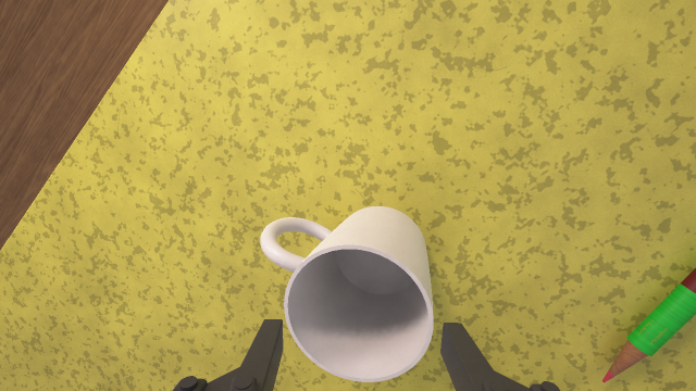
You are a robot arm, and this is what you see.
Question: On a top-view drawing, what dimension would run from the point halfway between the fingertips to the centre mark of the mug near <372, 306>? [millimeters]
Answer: 25

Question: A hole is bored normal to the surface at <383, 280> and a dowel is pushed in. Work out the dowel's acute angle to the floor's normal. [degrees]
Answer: 0

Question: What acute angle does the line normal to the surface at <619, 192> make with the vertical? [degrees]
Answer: 0

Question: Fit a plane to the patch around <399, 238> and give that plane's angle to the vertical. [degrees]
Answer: 3

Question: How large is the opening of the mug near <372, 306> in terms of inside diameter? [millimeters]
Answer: 76

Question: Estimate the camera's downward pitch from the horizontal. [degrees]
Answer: 71

